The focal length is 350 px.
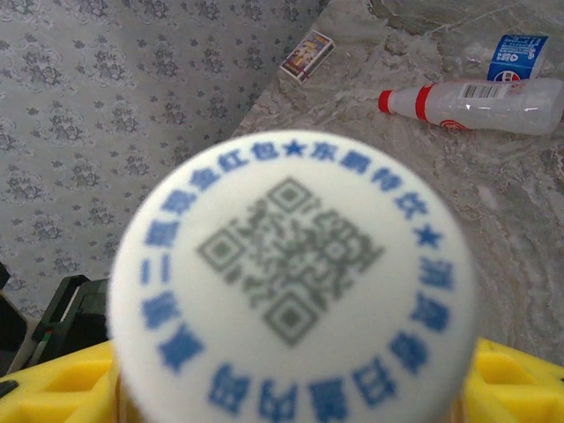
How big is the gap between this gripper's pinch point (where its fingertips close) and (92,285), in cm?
13.0

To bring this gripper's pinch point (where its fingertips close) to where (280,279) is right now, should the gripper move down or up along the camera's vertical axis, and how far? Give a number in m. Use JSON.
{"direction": "up", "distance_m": 0.026}

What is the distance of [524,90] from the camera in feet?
1.124

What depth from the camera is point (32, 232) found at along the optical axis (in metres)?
0.572

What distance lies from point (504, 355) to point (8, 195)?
65.3cm

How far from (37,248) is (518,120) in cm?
72.6

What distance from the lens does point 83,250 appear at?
2.121 ft

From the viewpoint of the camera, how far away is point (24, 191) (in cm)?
53.3

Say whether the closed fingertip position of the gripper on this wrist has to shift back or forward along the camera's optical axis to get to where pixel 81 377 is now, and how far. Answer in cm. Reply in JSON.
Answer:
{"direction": "back", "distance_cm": 2.4}

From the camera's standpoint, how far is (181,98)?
0.613m

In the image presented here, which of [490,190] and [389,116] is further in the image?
[389,116]

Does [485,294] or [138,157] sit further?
[138,157]

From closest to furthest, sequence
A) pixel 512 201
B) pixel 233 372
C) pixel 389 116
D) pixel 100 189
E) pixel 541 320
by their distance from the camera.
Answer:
pixel 233 372 < pixel 541 320 < pixel 512 201 < pixel 389 116 < pixel 100 189

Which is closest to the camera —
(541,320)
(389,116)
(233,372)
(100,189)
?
(233,372)

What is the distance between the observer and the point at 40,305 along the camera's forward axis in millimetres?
649

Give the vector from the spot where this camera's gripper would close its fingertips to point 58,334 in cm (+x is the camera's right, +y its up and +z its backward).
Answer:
(-10.6, -2.2, -6.6)

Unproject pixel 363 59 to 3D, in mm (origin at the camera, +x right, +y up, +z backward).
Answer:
(129, 245, -549)

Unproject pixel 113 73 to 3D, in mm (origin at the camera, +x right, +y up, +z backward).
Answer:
(-262, 214, -526)

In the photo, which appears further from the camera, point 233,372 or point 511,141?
point 511,141

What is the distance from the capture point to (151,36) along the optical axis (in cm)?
53.1

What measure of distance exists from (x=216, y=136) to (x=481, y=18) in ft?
1.575

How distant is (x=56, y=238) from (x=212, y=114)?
360 mm

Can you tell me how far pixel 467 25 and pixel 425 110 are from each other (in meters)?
0.164

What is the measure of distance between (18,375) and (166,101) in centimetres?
59.7

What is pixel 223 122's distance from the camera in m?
0.690

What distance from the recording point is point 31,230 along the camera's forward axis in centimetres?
57.0

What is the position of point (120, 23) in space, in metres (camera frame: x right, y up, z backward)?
(-0.238, 0.276, -0.498)
